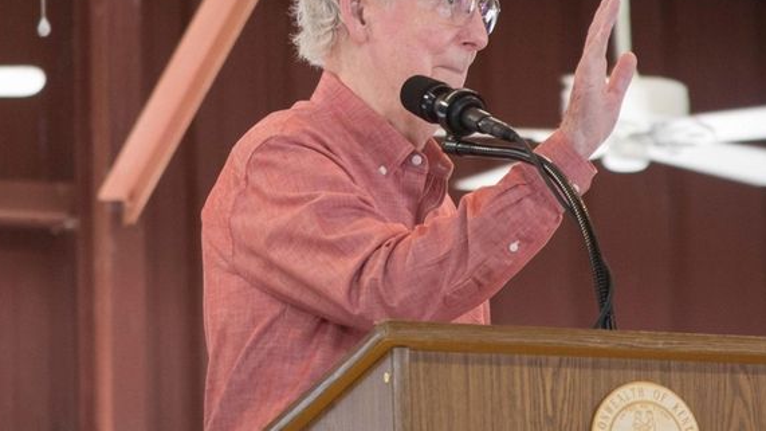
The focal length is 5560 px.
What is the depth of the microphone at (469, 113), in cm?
556.2
